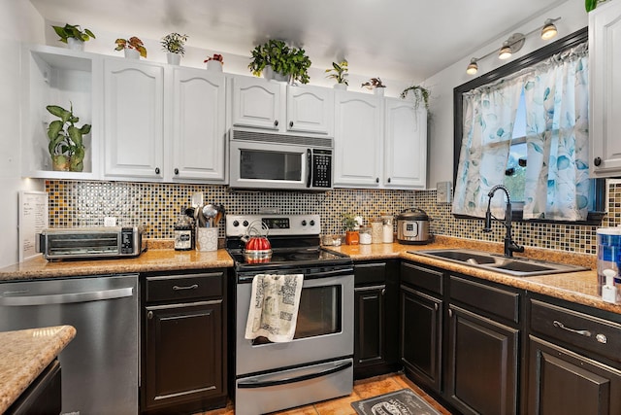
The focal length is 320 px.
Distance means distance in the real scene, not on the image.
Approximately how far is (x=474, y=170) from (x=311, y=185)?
129 cm

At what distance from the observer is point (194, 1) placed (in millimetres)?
1969

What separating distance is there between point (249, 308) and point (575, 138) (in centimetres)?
211

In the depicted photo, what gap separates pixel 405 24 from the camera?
222cm

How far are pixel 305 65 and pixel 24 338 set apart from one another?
232 cm

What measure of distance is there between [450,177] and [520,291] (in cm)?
149

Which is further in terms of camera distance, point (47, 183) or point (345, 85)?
point (345, 85)

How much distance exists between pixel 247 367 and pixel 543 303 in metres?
1.56

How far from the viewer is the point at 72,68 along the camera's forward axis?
220 centimetres

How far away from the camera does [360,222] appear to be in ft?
9.63

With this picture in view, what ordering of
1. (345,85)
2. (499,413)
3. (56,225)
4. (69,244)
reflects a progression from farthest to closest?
(345,85) > (56,225) > (69,244) > (499,413)

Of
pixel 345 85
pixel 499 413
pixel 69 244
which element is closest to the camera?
pixel 499 413

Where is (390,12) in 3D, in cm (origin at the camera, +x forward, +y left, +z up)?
(208, -52, 126)

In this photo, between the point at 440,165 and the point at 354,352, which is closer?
the point at 354,352

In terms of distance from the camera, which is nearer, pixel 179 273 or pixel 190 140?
pixel 179 273

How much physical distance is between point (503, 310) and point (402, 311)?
836 mm

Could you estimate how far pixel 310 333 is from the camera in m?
2.04

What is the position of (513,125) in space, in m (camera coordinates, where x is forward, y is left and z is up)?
(2.26, -1.43, 0.57)

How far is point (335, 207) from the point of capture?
295 centimetres

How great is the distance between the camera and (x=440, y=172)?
294 cm

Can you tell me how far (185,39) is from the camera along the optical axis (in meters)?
2.38

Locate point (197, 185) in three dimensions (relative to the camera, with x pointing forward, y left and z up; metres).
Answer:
(2.52, 0.88, 0.17)

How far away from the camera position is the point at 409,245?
2840 mm
